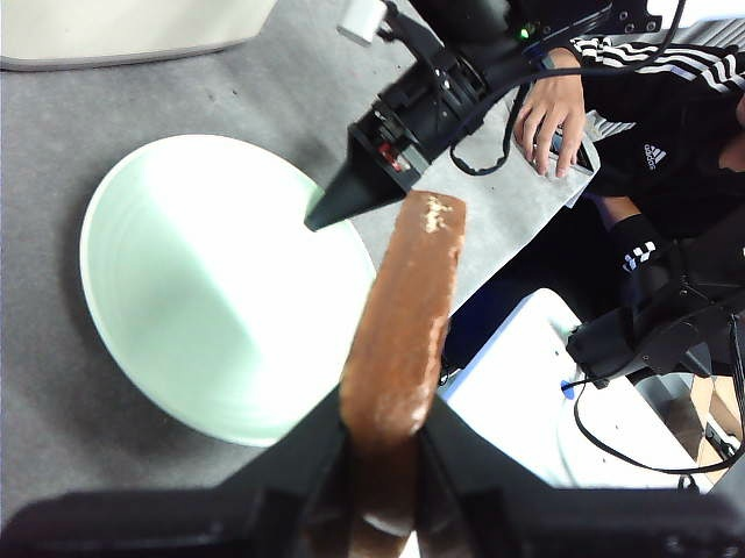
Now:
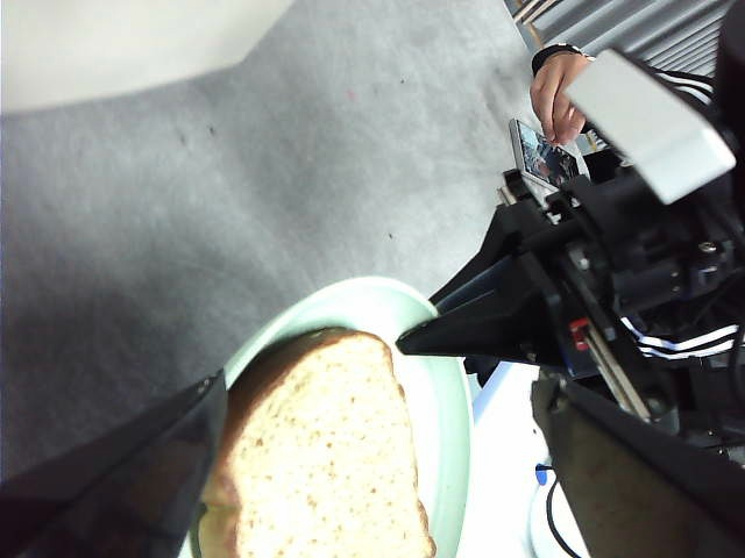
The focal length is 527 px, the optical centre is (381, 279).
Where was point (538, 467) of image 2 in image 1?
[564, 387]
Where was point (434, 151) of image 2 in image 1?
hidden
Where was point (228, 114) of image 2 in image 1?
[247, 81]
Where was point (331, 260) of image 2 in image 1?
hidden
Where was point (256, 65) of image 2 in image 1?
[268, 48]
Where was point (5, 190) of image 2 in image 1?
[76, 120]
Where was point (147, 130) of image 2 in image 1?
[182, 88]
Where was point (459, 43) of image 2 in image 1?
hidden
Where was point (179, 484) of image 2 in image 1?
on the gripper
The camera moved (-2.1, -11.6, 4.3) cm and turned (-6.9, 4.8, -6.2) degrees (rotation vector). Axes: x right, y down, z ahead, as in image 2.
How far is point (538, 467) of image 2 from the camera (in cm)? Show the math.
Same point in image 1: (564, 387)
Lens distortion: small
Without the rotation = (564, 387) rotated by (6.9, -4.8, 6.2) degrees = (504, 336)
Disparity in y = 336 − 467 = -131 px
Pixels from centre = 336 − 279 = 57 px
Depth = (focal length × move down − pixels from centre × move ahead) / disparity = (527 × (-11.6) − 57 × 4.3) / (-131) = (-6113.2 − 245.1) / (-131) = -6358.3 / (-131) = 48.5 cm
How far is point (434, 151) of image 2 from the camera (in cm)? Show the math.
Same point in image 1: hidden, so can't triangulate
Estimated depth ≈ 54.1 cm
